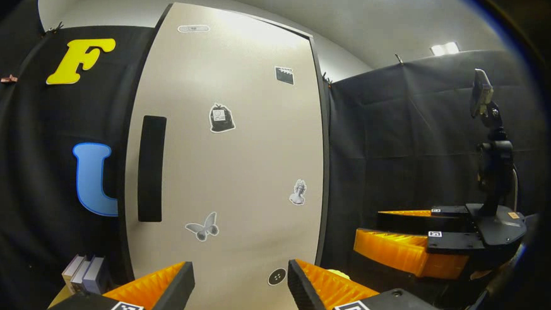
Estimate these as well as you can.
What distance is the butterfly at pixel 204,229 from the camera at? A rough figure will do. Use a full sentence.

The distance between the lens and the butterfly at pixel 204,229 is 29 cm.

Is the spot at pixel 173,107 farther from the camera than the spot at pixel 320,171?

no

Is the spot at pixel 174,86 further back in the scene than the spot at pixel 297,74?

no

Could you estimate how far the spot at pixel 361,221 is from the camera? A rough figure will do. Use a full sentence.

In this image, the depth of the spot at pixel 361,221 is roughly 109 cm.

